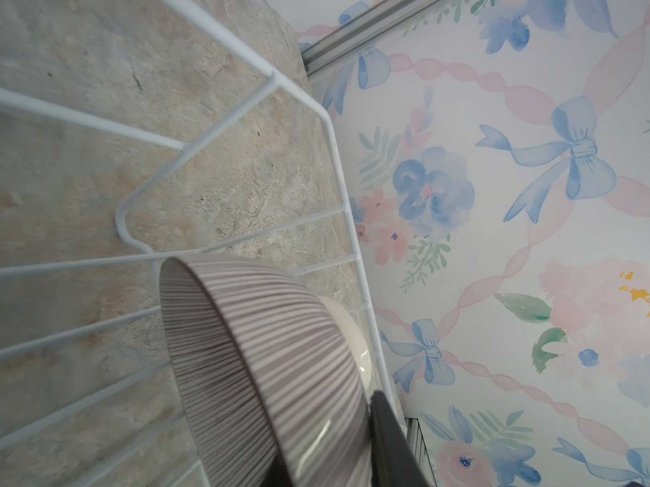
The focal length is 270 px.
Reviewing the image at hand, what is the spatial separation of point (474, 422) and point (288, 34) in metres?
0.749

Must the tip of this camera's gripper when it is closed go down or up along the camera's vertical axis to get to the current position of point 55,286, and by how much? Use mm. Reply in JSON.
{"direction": "up", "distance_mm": 35}

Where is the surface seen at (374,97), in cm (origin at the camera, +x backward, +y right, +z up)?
(-50.2, 9.2, 25.0)

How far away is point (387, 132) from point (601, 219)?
0.364 meters

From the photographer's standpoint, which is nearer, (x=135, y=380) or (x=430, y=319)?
(x=135, y=380)

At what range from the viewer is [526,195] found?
1.417 feet

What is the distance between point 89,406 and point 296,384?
0.416 ft

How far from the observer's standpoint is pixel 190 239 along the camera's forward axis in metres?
0.197

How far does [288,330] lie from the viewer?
0.071 metres

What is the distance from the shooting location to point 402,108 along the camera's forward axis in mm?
486

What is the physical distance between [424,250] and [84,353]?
0.492 meters

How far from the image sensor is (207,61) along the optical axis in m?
0.253

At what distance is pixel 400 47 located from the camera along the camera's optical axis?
46.8cm

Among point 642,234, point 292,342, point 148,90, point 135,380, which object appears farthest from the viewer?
point 642,234

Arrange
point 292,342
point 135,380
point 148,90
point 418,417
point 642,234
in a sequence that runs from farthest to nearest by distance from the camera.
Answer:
1. point 418,417
2. point 642,234
3. point 148,90
4. point 135,380
5. point 292,342

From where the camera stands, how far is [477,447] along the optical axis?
550mm

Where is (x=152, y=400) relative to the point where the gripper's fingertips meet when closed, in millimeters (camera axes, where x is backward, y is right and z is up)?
(-59, -98, -26)

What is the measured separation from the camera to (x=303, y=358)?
0.225 feet

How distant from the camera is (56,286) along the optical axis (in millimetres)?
131

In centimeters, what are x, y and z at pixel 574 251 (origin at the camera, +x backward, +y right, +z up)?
(-41.6, 40.6, -1.2)

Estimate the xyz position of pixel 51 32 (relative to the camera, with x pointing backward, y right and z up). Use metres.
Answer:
(-0.154, -0.141, 0.103)

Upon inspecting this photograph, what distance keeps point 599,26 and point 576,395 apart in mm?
549

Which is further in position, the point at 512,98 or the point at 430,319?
the point at 430,319

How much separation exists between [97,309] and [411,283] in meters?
0.494

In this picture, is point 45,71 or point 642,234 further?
point 642,234

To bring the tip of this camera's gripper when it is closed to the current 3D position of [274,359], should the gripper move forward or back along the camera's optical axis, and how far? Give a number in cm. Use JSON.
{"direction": "back", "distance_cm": 3.0}

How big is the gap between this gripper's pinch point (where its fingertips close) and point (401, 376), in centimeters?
57.0
